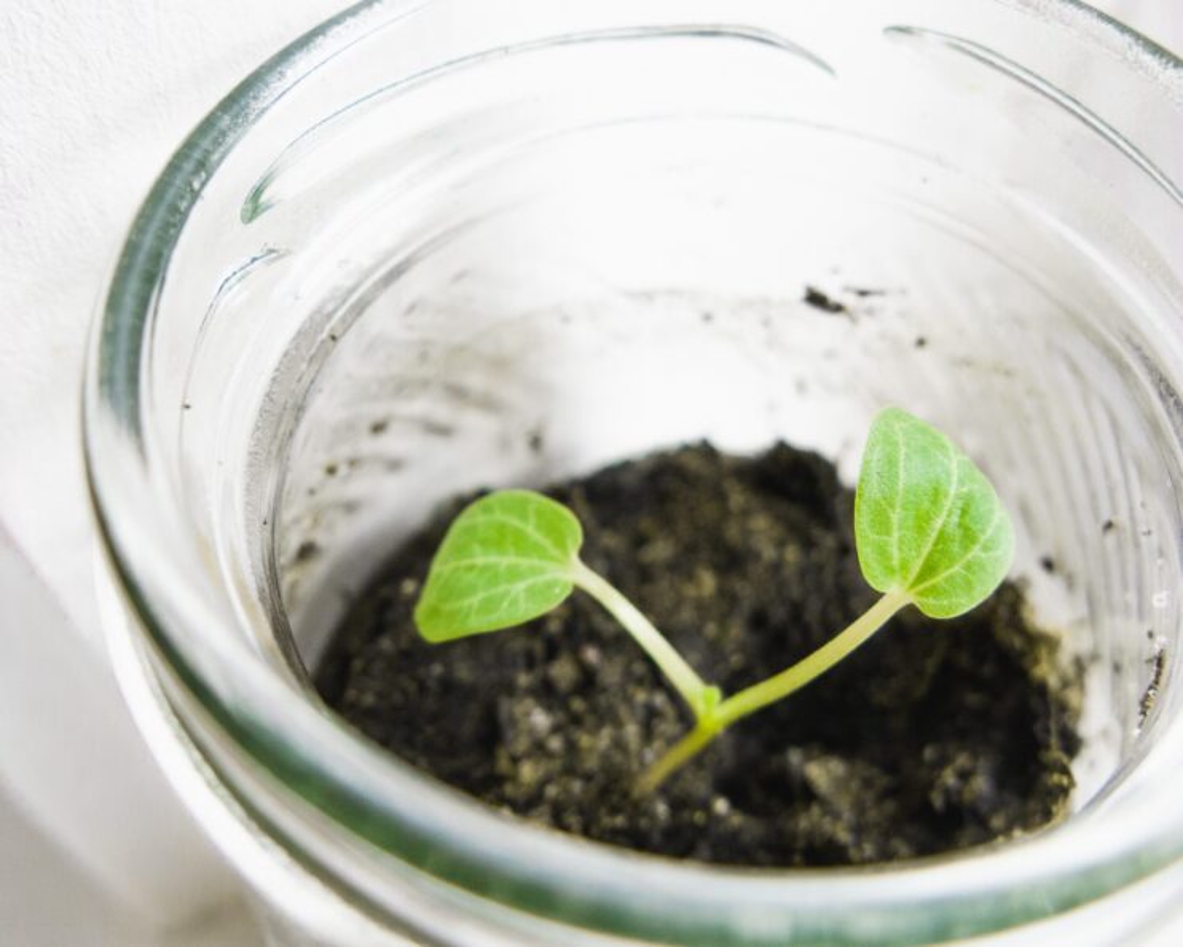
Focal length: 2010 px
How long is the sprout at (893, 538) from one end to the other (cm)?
4.5
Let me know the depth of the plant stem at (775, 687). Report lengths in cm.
15.5
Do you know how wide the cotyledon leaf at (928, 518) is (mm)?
10
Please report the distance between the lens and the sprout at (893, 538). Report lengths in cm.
14.3
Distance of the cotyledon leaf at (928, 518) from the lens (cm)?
14.2
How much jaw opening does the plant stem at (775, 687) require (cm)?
0.2
